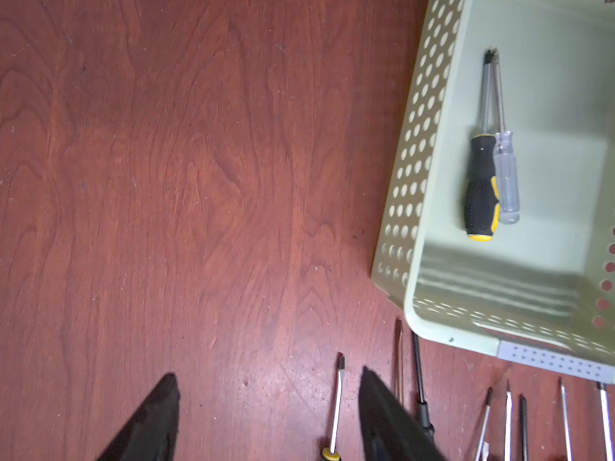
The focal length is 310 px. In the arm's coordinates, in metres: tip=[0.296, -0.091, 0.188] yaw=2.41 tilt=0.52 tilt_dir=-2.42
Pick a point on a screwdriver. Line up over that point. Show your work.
Screwdriver: pixel (481, 194)
Going straight down, the gripper lands at: (260, 272)
Gap right in the picture ≈ 0.183 m
Gap up in the picture ≈ 0.062 m
Picture right, in the arm's axes = (cos(yaw), sin(yaw)) = (cos(2.41), sin(2.41)) = (-0.744, 0.668)
Picture up, in the arm's axes = (-sin(yaw), cos(yaw)) = (-0.668, -0.744)
Move = gap right * picture right + gap up * picture up = 0.183 * (-0.744, 0.668) + 0.062 * (-0.668, -0.744) = (-0.178, 0.076) m
New position = tip + move = (0.296, -0.091) + (-0.178, 0.076) = (0.118, -0.015) m
Length of the move = sqrt((-0.178)^2 + 0.076^2) = 0.194 m
Lined up before the move (within 0.02 m)? 0.194 >= 0.02, so no
